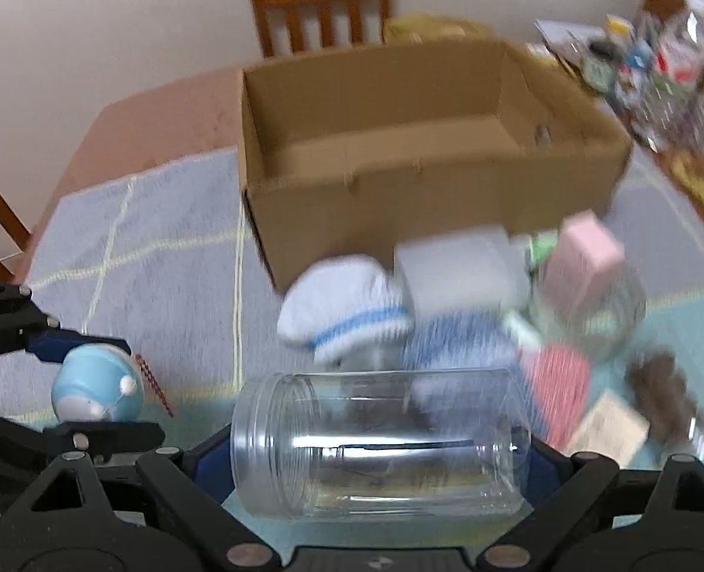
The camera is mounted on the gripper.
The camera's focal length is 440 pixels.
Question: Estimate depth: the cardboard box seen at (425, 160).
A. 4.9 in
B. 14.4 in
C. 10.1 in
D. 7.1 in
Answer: C.

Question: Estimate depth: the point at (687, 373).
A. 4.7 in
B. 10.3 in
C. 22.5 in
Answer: B.

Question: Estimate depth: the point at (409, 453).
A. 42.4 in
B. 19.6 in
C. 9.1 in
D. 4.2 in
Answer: D.

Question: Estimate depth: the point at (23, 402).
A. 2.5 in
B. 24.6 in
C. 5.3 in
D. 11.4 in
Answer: D.

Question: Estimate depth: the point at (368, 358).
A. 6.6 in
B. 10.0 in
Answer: B.

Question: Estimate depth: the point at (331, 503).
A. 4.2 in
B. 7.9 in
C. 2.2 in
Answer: A.

